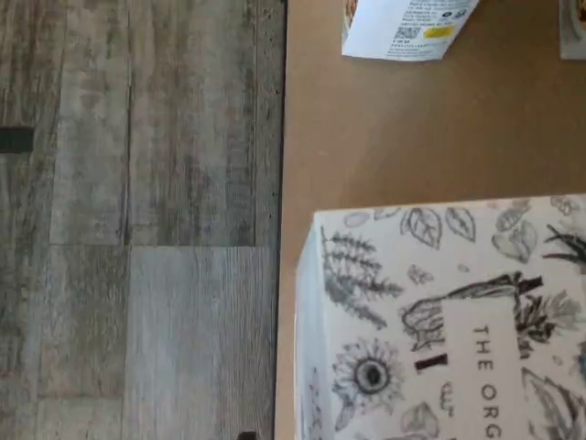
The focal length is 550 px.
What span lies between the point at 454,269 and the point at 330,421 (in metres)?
0.042

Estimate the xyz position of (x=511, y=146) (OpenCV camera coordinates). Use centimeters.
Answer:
(11.9, -4.7, 31.4)

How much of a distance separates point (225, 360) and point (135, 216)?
11.3 cm

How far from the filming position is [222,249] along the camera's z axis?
37.2 cm

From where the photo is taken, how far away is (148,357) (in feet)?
1.177

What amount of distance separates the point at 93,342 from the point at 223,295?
0.088 m

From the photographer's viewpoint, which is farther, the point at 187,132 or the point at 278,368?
the point at 187,132

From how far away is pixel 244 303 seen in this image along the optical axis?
1.205ft

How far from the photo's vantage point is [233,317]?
1.199 feet

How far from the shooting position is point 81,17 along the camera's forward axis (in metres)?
0.392

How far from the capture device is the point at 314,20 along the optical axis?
1.055 feet

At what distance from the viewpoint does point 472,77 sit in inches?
12.55

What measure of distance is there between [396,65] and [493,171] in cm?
8.2

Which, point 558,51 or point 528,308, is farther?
point 558,51

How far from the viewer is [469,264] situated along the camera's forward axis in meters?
0.117

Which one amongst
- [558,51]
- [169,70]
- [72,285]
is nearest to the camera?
[558,51]

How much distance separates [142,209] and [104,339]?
0.088m

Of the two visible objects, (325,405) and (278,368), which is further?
(278,368)

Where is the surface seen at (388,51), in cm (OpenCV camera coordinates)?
(4.9, -9.8, 30.6)

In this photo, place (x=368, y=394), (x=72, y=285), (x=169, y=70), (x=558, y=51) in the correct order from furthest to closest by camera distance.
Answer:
(x=169, y=70), (x=72, y=285), (x=558, y=51), (x=368, y=394)

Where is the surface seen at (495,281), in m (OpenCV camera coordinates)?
(0.041, 0.011, 0.116)

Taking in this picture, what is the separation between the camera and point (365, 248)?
4.68 inches

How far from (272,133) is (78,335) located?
0.185m
